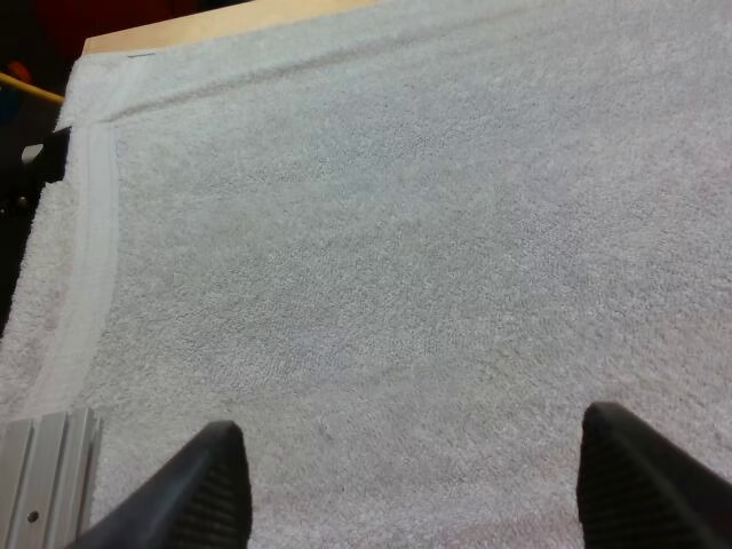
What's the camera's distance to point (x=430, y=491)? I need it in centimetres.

approx. 29.2 centimetres

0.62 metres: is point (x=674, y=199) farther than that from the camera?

no

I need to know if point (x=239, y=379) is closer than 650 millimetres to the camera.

yes

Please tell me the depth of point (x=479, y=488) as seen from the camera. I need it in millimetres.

approx. 290 millimetres

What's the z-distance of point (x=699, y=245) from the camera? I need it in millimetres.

approx. 351 millimetres

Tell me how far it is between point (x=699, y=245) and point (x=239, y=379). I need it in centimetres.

approx. 23.8 centimetres

